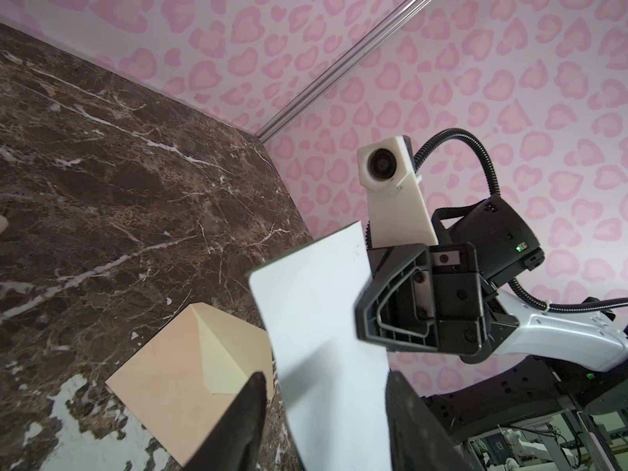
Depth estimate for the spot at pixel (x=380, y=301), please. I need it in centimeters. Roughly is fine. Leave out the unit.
14
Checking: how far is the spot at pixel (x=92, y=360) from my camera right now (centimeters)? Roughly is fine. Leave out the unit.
23
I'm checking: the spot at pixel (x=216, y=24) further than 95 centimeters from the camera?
No.
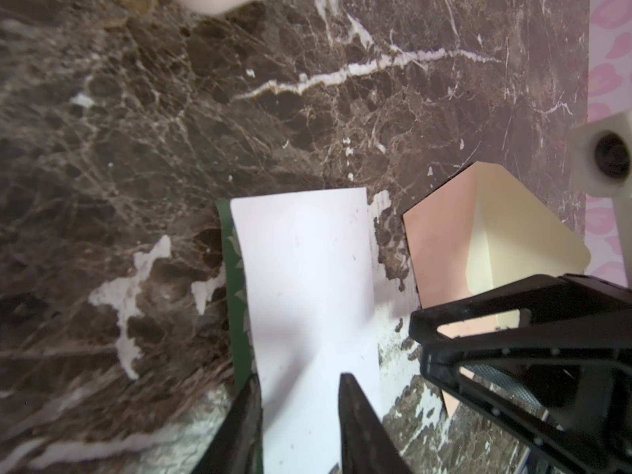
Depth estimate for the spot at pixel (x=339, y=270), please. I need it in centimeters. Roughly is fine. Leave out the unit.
13
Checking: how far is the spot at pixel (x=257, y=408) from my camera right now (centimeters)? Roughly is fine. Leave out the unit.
8
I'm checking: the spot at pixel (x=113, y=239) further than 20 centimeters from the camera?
No.
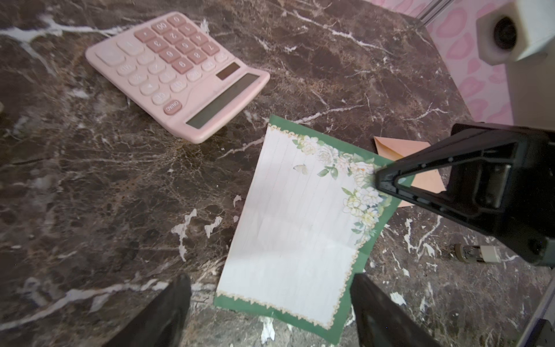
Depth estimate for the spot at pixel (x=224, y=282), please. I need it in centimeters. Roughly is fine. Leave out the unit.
18
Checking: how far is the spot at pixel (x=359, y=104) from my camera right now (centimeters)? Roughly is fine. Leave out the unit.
34
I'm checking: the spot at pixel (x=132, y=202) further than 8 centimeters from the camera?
Yes.
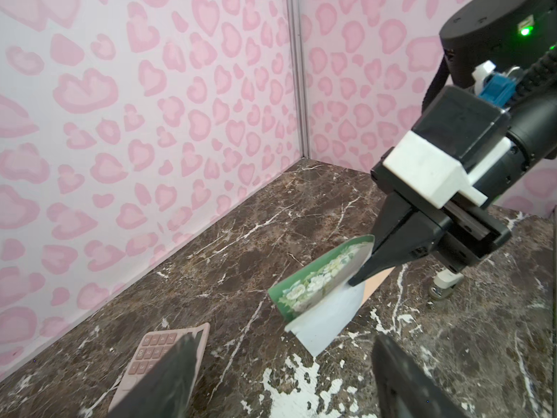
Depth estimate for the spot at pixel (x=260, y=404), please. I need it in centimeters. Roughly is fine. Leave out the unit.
35
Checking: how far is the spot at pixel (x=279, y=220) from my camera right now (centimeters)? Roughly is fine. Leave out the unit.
67
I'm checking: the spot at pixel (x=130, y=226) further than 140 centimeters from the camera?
No.
